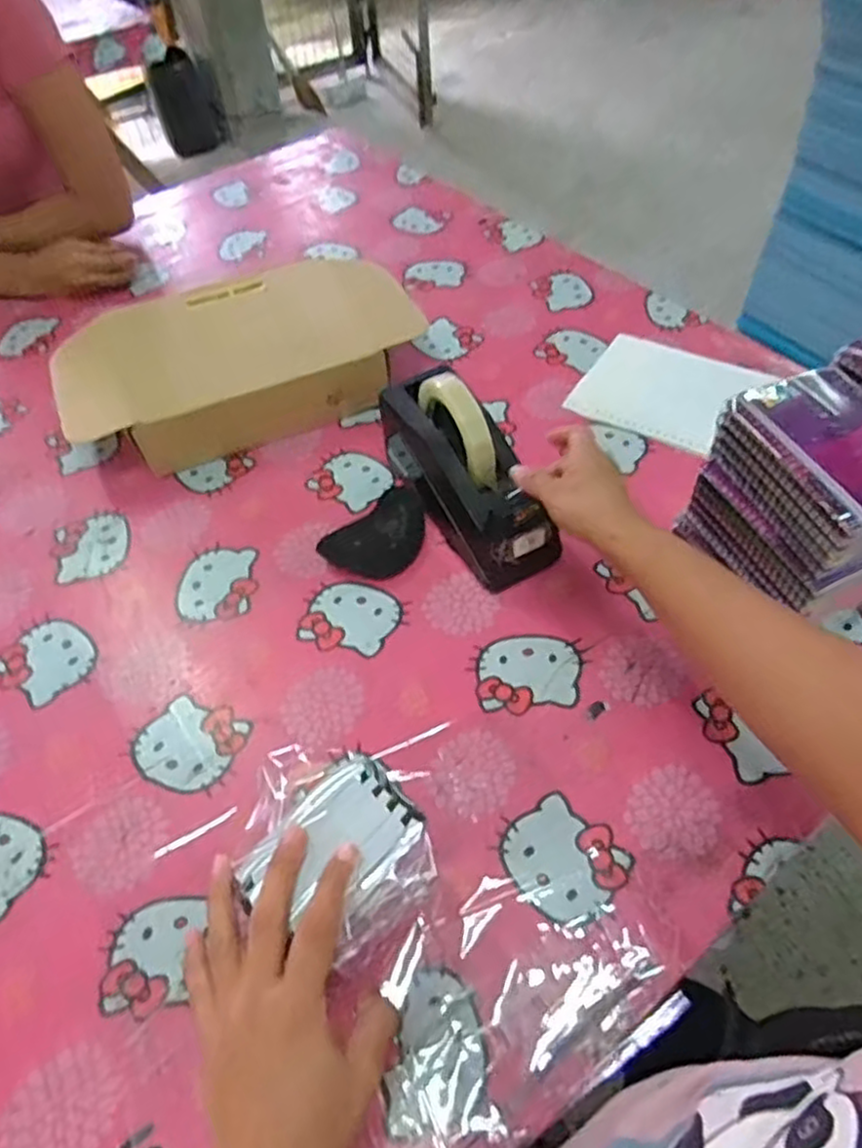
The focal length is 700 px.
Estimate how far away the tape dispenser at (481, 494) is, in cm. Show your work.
Endpoints: (402, 382), (529, 578)
Real size ≈ 20.7 cm
Size in pixels = √((529 - 402)² + (578 - 382)²) = 234 px
Depth = focal length · real size / size in pixels = 700 · 20.7 / 234 = 61.9 cm
